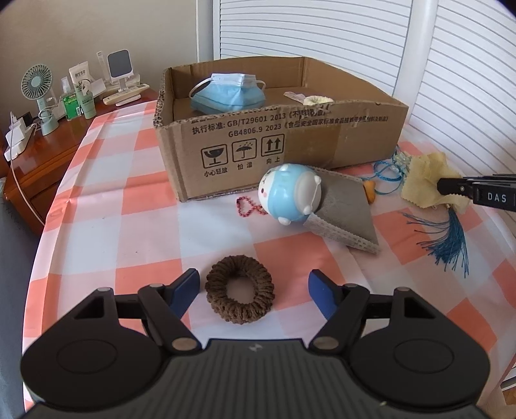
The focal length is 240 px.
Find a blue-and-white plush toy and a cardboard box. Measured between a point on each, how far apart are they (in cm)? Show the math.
Blue-and-white plush toy: pixel (289, 190), depth ≈ 16.5 cm
Cardboard box: pixel (223, 153), depth ≈ 17.9 cm
Difference in the image plane ≈ 5.7 cm
Depth difference = 17.9 - 16.5 = 1.4 cm
Distance = √(difference in the image plane² + depth difference²) = √(5.7² + 1.4²) = 5.9 cm
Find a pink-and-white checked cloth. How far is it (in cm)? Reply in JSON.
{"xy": [117, 228], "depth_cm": 18.3}
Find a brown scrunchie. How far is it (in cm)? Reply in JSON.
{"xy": [241, 265], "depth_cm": 15.3}
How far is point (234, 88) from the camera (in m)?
0.239
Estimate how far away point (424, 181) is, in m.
0.197
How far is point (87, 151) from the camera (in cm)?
26.5
